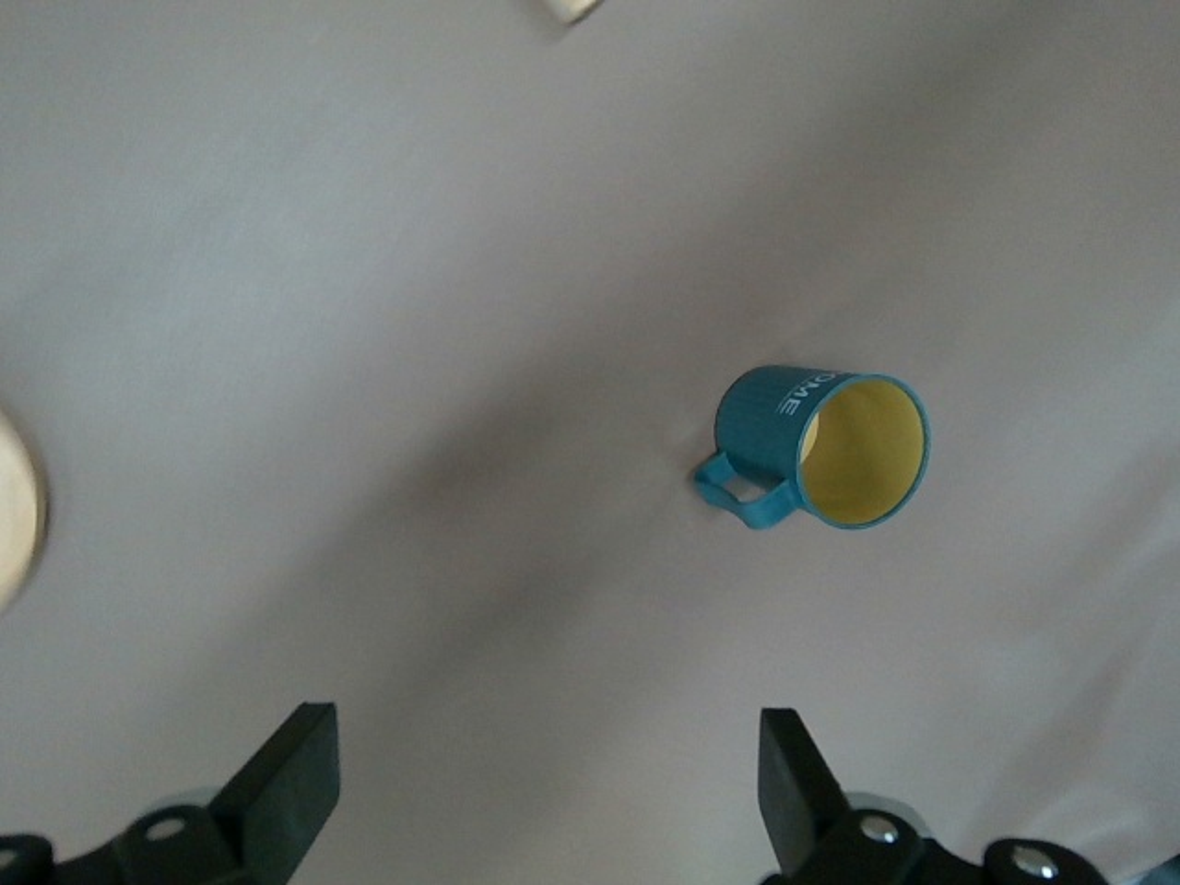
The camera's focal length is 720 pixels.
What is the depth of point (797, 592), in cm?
48.0
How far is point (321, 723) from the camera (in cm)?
14.1
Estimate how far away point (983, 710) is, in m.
0.56
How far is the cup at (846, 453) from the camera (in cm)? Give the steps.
True span ≈ 11.6 cm
Endpoints: (715, 442), (926, 461)
Span in pixels = √((926 - 715)² + (461 - 442)²) = 212 px
Distance from the camera = focal length × true span / span in pixels = 720 × 11.6 / 212 = 39.4 cm
